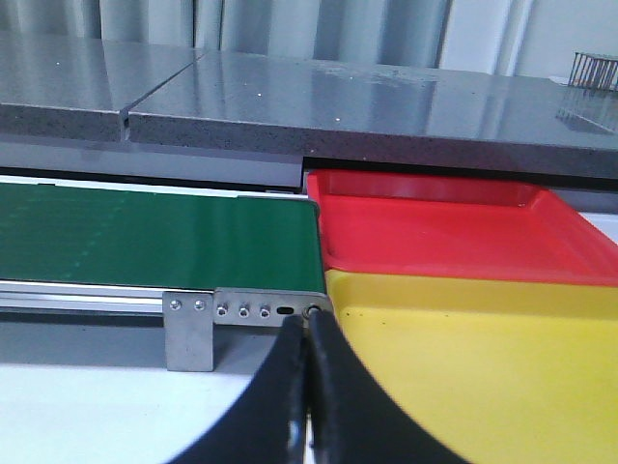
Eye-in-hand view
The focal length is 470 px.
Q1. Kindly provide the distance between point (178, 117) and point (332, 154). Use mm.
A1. 197 millimetres

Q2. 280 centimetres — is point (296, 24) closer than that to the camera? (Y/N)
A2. Y

